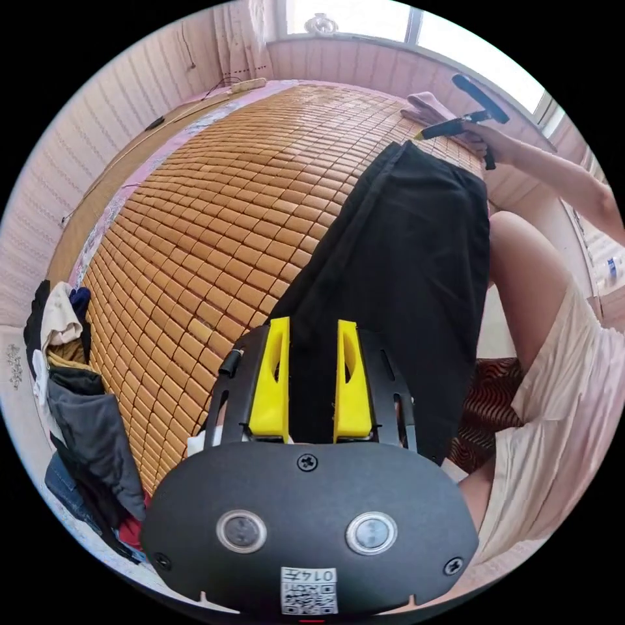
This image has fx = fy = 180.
Please compute the straight-line distance between the surface at (166, 285) and the surface at (192, 228).
Options: 12 centimeters | 22 centimeters | 40 centimeters | 6 centimeters
12 centimeters
Of the two, the surface at (192, 228) and the surface at (341, 265), which one is farther back?
Options: the surface at (341, 265) | the surface at (192, 228)
the surface at (192, 228)
Say how far the surface at (318, 243) is from the surface at (377, 221).
Options: 3 centimeters | 10 centimeters | 2 centimeters | 5 centimeters
10 centimeters
Can you tell how far the surface at (377, 221) is from the camera?
Options: 97 centimeters | 49 centimeters | 25 centimeters | 191 centimeters
25 centimeters
depth from camera for the surface at (415, 351)
Options: 21 centimeters | 33 centimeters
21 centimeters
Say how far the surface at (341, 265) is from the surface at (158, 354).
Options: 32 centimeters | 64 centimeters
32 centimeters
Camera distance of the surface at (158, 354)?
Options: 41 centimeters | 23 centimeters
23 centimeters
